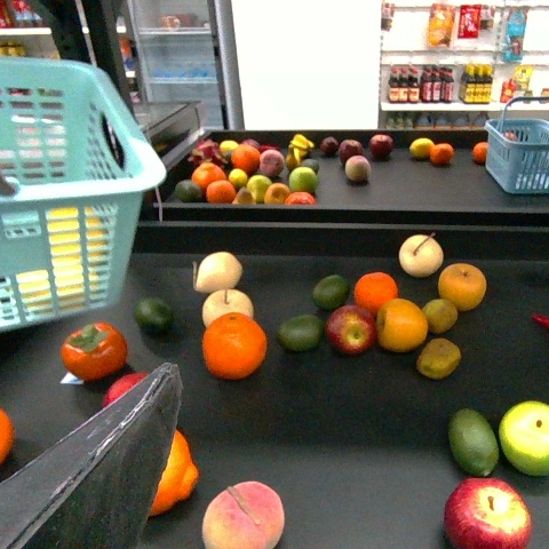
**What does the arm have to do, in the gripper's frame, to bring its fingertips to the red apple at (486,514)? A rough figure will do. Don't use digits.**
right: fourteen centimetres, down: thirty-six centimetres, forward: twenty centimetres

